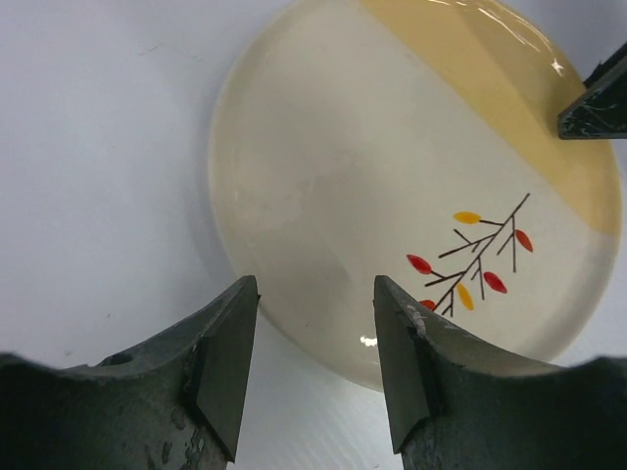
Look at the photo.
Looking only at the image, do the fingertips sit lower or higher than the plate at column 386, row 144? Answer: lower
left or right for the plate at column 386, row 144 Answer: right
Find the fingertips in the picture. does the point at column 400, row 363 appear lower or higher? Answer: lower
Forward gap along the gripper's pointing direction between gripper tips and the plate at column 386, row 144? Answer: about 66 millimetres
